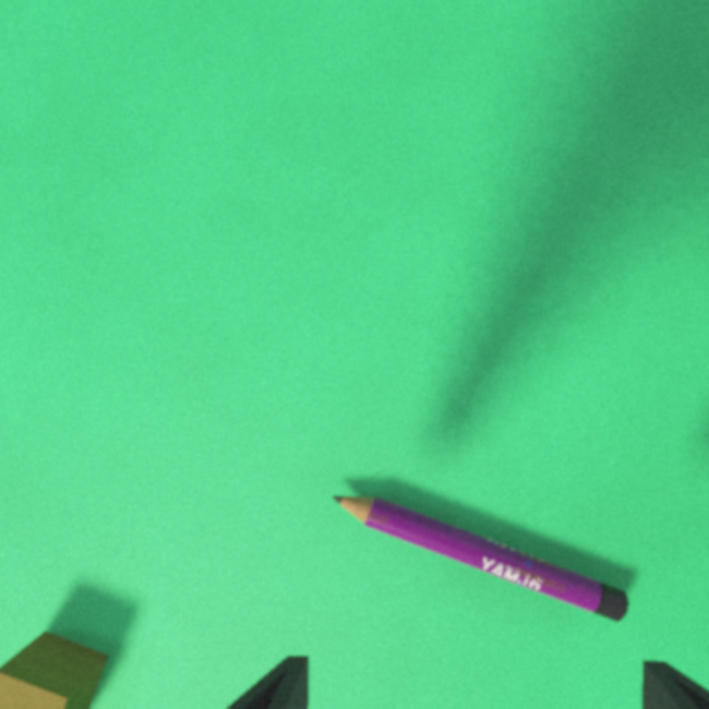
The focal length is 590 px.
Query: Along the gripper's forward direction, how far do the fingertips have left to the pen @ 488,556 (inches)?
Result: 1.5 inches
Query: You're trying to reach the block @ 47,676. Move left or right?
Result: left
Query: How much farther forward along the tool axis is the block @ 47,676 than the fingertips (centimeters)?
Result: 3.2 centimeters
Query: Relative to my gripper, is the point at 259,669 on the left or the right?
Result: left
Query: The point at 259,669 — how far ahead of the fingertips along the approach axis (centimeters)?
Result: 4.7 centimeters
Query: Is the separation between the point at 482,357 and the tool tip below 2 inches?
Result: no
